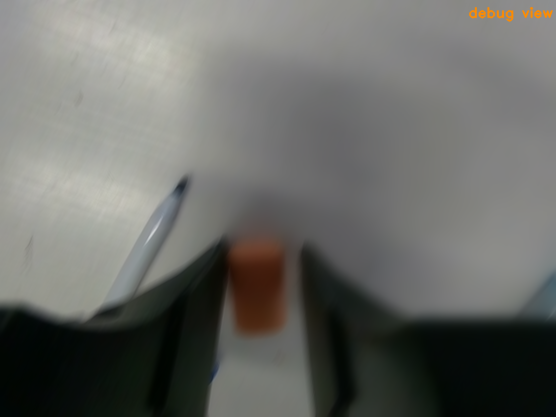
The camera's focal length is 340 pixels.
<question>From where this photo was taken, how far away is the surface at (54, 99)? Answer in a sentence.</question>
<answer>The camera depth at the surface at (54, 99) is 12.5cm.</answer>
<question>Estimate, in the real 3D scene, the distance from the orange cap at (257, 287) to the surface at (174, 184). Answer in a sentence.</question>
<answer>The orange cap at (257, 287) and the surface at (174, 184) are 5.5cm apart.</answer>
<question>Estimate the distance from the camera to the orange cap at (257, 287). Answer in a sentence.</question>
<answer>The camera is separated from the orange cap at (257, 287) by 14.3cm.</answer>
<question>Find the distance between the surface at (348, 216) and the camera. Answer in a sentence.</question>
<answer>Looking through the camera, the surface at (348, 216) is about 15.4cm away.</answer>
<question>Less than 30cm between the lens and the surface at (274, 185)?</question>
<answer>Yes</answer>
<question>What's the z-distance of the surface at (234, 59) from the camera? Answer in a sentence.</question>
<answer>The surface at (234, 59) is at a depth of 12.7cm.</answer>
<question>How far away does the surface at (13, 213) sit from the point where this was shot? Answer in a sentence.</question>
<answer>Relative to the camera, the surface at (13, 213) sits at a depth of 13.6cm.</answer>
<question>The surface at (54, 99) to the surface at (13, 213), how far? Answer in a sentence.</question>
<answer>A string stretched from the surface at (54, 99) to the surface at (13, 213) would measure 5.0cm.</answer>
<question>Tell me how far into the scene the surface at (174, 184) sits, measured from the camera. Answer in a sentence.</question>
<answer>The camera depth at the surface at (174, 184) is 14.0cm.</answer>
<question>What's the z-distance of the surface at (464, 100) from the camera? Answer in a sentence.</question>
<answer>The surface at (464, 100) lies at roughly 14.2cm from the camera.</answer>
